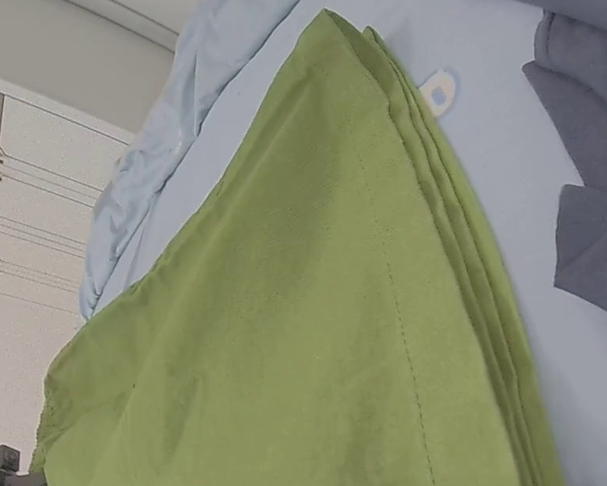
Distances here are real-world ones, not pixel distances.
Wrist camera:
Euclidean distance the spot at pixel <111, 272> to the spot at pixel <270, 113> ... 863 mm.
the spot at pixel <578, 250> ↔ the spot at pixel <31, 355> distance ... 3301 mm.
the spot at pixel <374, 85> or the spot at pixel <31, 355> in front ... The spot at pixel <374, 85>.
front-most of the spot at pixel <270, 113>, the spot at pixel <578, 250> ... The spot at pixel <578, 250>.
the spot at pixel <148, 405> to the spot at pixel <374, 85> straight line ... 184 mm.
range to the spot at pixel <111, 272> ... 953 mm.
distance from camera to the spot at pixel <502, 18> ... 142 mm.
